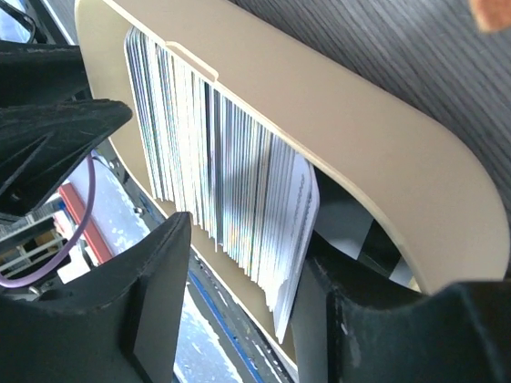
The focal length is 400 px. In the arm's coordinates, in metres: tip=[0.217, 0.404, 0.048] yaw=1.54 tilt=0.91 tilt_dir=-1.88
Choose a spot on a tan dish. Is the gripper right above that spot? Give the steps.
Tan dish: at (398, 160)
Where the gripper would land: (244, 214)
Offset right in the picture ≈ 0.052 m
Offset up in the picture ≈ 0.054 m
Picture right, in the arm's axes = (cos(yaw), sin(yaw)) = (cos(1.54), sin(1.54)) = (0.031, 1.000)
Picture up, in the arm's axes = (-sin(yaw), cos(yaw)) = (-1.000, 0.031)
Move = offset right · picture right + offset up · picture up = 0.052 · (0.031, 1.000) + 0.054 · (-1.000, 0.031) = (-0.052, 0.054) m
Target = tip + move = (0.217, 0.404) + (-0.052, 0.054) = (0.165, 0.458) m
Distance to move = √((-0.052)² + 0.054²) = 0.075 m
Lined up (within 0.02 m)? 0.075 ≥ 0.02, so no
